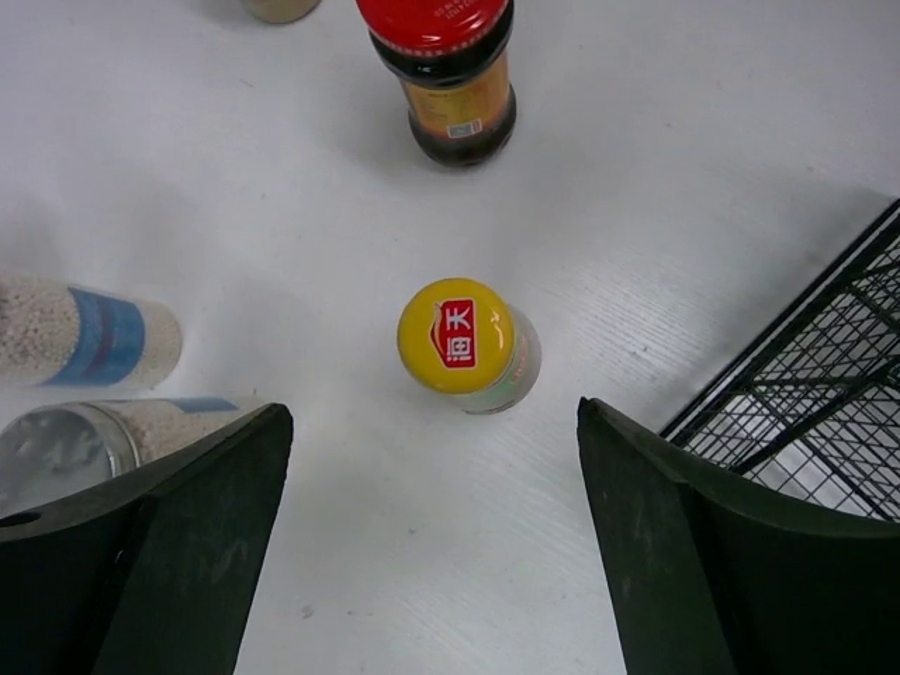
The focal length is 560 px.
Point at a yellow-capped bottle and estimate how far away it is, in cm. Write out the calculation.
Position in the image: (467, 343)
Opposite edges: (437, 389), (503, 300)
Size in pixels = √((503 − 437)² + (389 − 300)²) = 111 px
Physical size ≈ 3.1 cm
Depth = focal length × physical size / size in pixels = 560 × 3.1 / 111 = 15.6 cm
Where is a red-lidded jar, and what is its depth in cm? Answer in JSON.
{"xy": [442, 45], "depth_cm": 22.1}
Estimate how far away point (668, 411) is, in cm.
32.2
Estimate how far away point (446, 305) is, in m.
0.153
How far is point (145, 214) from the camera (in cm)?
37.8
